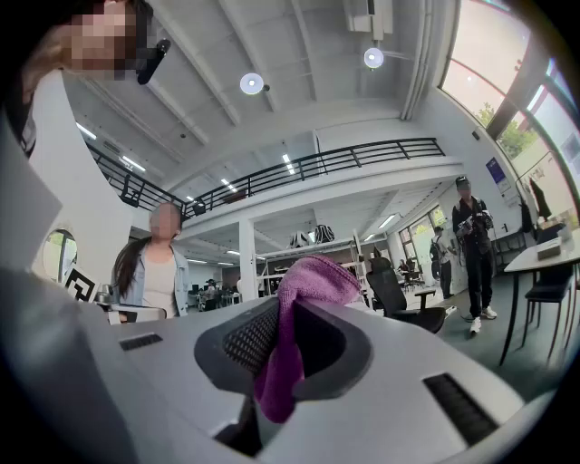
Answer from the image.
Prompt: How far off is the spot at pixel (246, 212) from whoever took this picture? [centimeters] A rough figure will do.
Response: The camera is 283 cm from the spot at pixel (246, 212).

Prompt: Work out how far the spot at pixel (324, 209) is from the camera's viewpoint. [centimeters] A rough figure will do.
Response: 332 cm, roughly.

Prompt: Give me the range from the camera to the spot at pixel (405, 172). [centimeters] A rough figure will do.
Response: Somewhere near 207 cm.

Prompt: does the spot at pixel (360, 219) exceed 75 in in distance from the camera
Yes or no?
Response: yes

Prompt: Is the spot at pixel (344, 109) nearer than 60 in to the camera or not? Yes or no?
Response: no

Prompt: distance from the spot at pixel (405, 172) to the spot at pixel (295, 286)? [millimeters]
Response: approx 3223 mm

